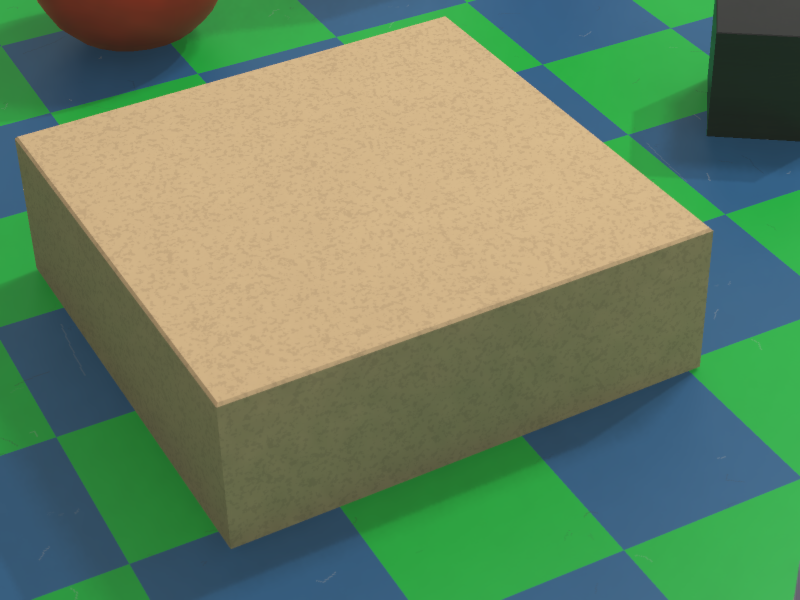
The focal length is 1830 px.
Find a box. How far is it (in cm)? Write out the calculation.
Position in the image: (358, 269)
Endpoints: (96, 353), (614, 152)
Size in pixels = √((614 - 96)² + (353 - 152)²) = 556 px
Real size ≈ 16.8 cm
Depth = focal length · real size / size in pixels = 1830 · 16.8 / 556 = 55.3 cm
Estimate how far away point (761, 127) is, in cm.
65.4
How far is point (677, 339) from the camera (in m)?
0.540
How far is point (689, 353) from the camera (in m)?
0.546
